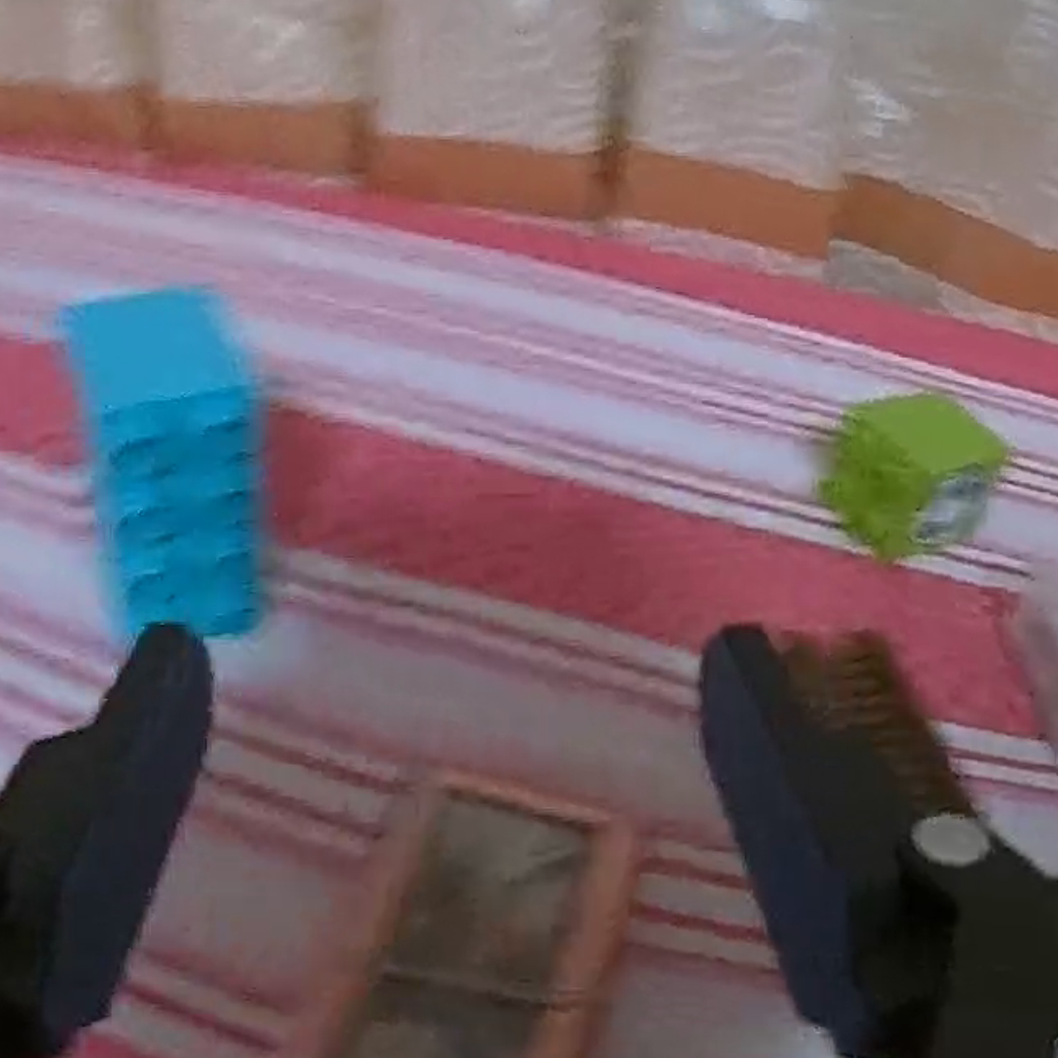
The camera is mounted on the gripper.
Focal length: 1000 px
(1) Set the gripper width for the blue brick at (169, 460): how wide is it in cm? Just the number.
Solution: 3.3
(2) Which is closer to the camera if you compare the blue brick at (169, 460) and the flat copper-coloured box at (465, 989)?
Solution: flat copper-coloured box
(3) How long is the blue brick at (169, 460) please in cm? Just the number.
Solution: 7.2
